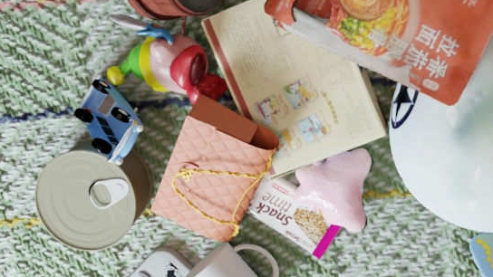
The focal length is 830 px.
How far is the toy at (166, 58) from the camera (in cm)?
98.3
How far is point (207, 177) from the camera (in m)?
0.95
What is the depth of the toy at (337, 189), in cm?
100.3
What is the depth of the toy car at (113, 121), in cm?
98.7
